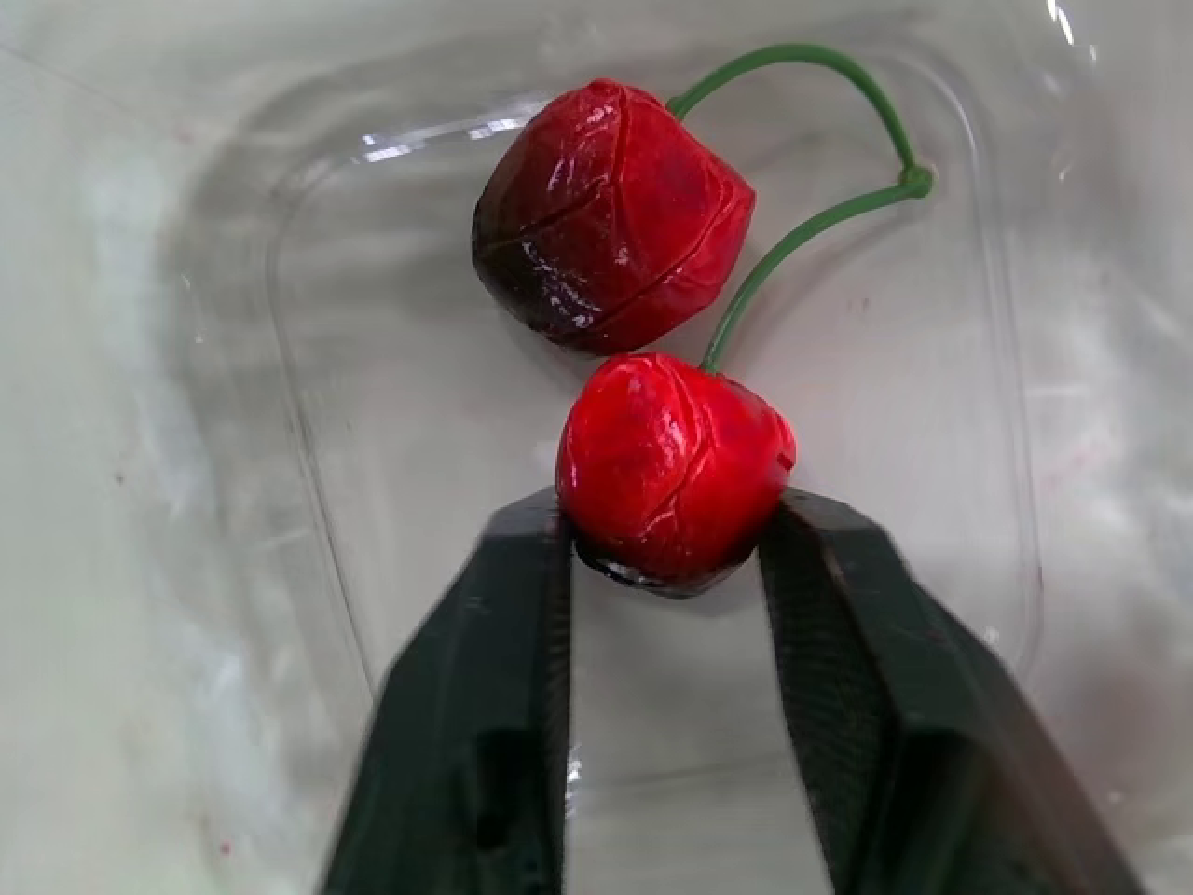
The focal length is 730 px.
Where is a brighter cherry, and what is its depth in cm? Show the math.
Pixel: (677, 463)
Opposite edges: (622, 581), (709, 373)
Size in pixels = √((709 − 622)² + (581 − 373)²) = 225 px
True size ≈ 2.7 cm
Depth = focal length × true size ÷ size in pixels = 730 × 2.7 ÷ 225 = 8.8 cm
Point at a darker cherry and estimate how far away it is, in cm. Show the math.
Pixel: (608, 213)
Opposite edges: (515, 141), (700, 312)
Size in pixels = √((700 − 515)² + (312 − 141)²) = 252 px
True size ≈ 3.2 cm
Depth = focal length × true size ÷ size in pixels = 730 × 3.2 ÷ 252 = 9.3 cm
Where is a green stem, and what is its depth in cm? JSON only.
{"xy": [808, 228], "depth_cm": 10.3}
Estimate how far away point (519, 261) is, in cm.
9.1
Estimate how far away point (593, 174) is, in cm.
8.4
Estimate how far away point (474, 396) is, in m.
0.11
